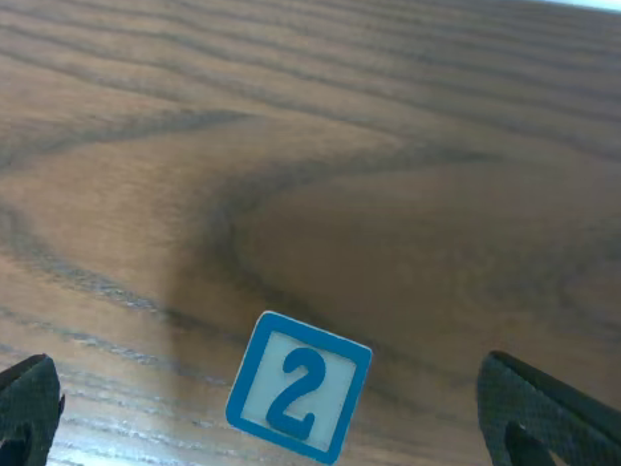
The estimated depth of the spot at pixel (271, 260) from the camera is 14.2 centimeters.
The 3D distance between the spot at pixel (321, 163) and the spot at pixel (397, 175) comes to 2.6 centimeters.
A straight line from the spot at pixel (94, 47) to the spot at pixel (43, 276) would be 8.6 centimeters long.
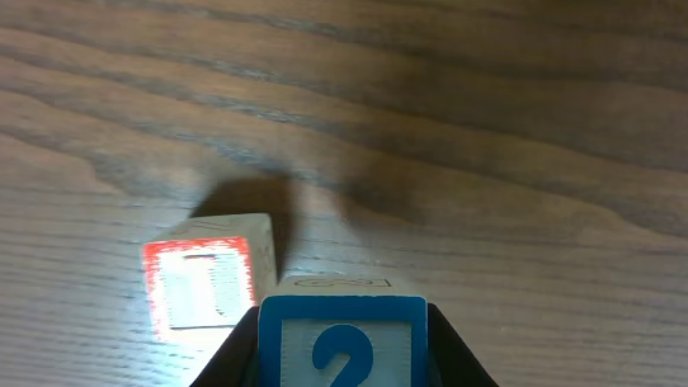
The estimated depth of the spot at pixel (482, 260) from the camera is 14.1 centimeters.
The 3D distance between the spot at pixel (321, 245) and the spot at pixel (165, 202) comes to 5.6 centimeters.
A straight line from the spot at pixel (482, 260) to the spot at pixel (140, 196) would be 12.0 centimeters long.
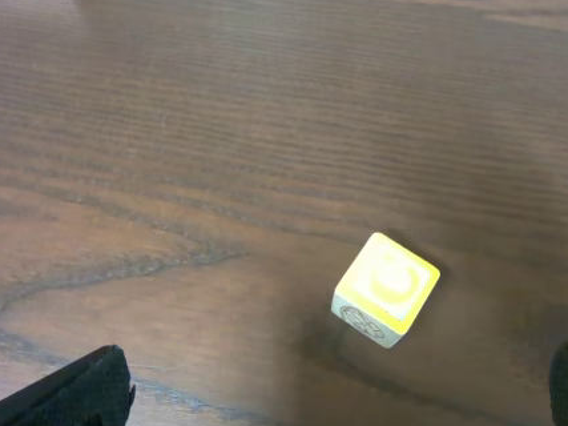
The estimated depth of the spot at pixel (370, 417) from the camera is 16.3 centimeters.
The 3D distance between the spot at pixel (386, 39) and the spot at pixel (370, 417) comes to 20.5 centimeters.
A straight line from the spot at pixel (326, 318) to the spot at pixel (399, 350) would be 3.3 centimeters long.
